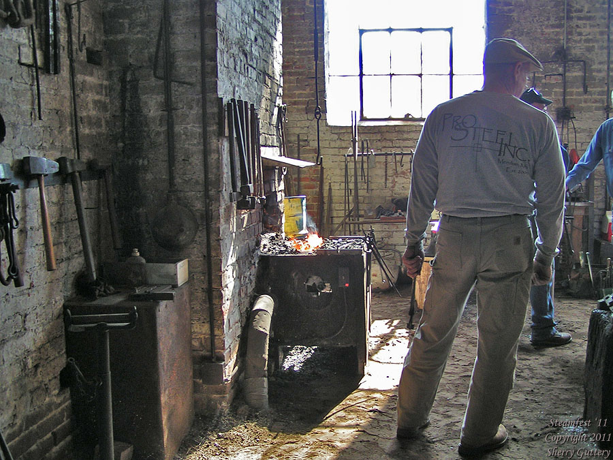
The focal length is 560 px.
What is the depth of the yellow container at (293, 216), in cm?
488.3
